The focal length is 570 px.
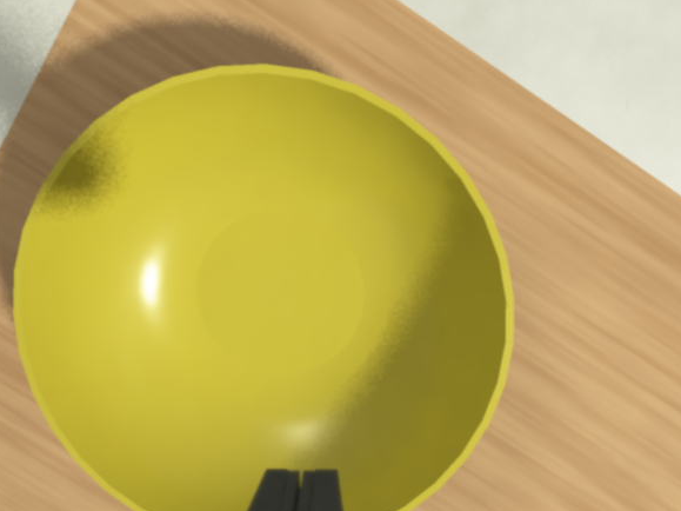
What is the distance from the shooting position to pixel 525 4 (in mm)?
248

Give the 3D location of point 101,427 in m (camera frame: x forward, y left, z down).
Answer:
(0.249, 0.103, 0.075)

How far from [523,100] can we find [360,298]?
11.5 centimetres

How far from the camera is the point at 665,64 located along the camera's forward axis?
24.9 centimetres

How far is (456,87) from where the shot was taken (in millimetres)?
255

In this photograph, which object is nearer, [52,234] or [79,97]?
[52,234]

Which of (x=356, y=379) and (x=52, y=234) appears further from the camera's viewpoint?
(x=356, y=379)

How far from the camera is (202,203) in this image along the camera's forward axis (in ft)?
0.86

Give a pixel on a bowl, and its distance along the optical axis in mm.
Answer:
(262, 299), 273 mm

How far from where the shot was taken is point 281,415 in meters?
0.28

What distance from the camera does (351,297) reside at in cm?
27.1

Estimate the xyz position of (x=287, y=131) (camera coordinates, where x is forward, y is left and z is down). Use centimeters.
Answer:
(24.0, 2.2, -5.2)

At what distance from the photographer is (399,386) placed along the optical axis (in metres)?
0.26

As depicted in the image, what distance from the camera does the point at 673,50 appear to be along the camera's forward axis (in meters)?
0.25

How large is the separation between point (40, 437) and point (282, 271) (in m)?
0.16

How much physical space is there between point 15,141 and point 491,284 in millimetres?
225

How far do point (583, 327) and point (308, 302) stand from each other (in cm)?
13.1
